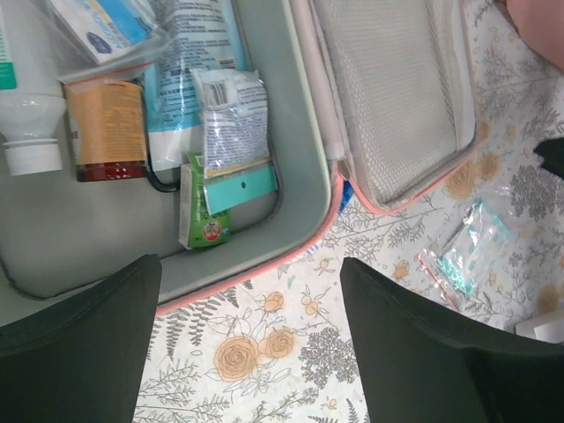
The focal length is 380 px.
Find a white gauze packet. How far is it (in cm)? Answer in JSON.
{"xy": [231, 90], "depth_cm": 25.6}
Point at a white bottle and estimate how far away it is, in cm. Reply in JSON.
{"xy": [20, 103], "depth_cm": 20.8}
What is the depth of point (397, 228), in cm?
37.2
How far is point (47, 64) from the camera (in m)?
0.211
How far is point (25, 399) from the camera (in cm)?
6.3
